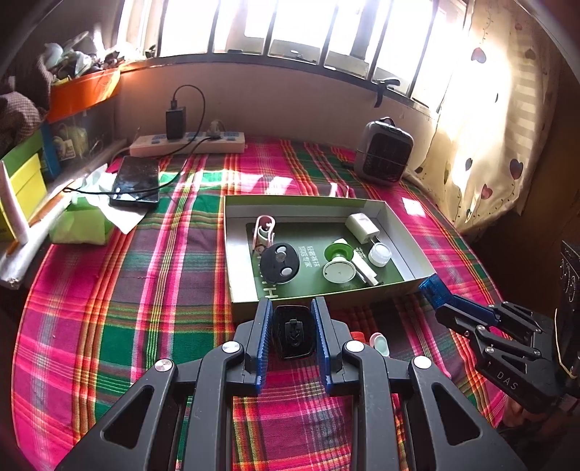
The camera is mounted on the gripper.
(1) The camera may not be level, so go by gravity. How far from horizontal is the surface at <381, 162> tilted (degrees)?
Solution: roughly 85°
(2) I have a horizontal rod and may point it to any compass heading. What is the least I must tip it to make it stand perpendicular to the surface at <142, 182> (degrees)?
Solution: roughly 73°
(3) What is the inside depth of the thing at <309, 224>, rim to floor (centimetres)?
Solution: roughly 3.4 centimeters
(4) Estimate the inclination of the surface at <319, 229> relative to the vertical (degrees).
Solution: roughly 88°
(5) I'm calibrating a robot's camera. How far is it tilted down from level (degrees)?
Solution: roughly 42°
